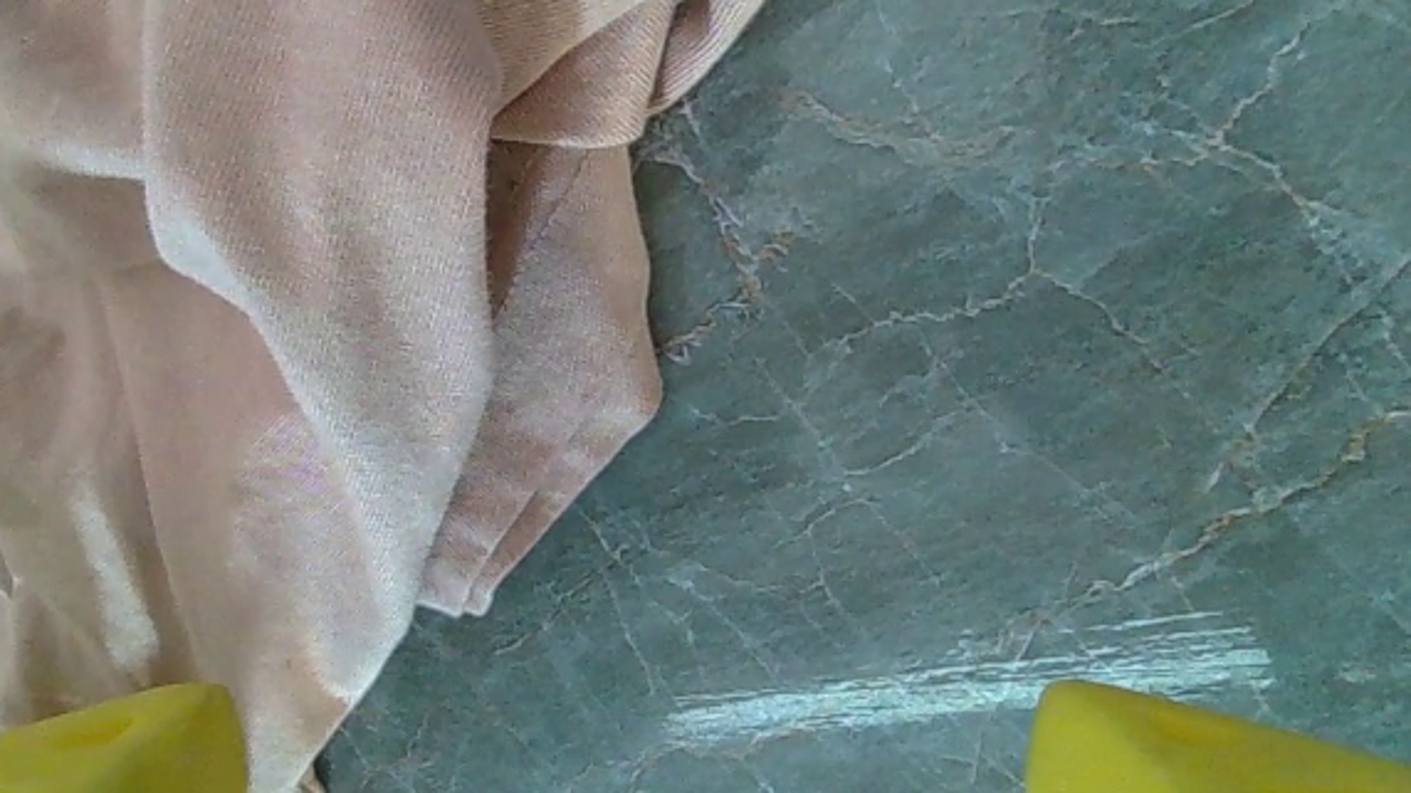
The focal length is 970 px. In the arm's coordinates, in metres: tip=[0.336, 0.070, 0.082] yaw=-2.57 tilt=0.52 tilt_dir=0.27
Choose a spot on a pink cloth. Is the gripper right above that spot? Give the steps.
Pink cloth: at (243, 90)
Going straight down, the gripper lands at: (838, 483)
Offset right in the image ≈ -0.065 m
Offset up in the image ≈ 0.058 m
Image right, in the arm's axes = (cos(yaw), sin(yaw)) = (cos(-2.57), sin(-2.57)) = (-0.841, -0.541)
Image up, in the arm's axes = (-sin(yaw), cos(yaw)) = (0.541, -0.841)
Move = offset right * image right + offset up * image up = -0.065 * (-0.841, -0.541) + 0.058 * (0.541, -0.841) = (0.086, -0.014) m
Target = tip + move = (0.336, 0.070) + (0.086, -0.014) = (0.422, 0.056) m
Distance to move = sqrt(0.086^2 + (-0.014)^2) = 0.087 m
Lined up (within 0.02 m)? 0.087 >= 0.02, so no
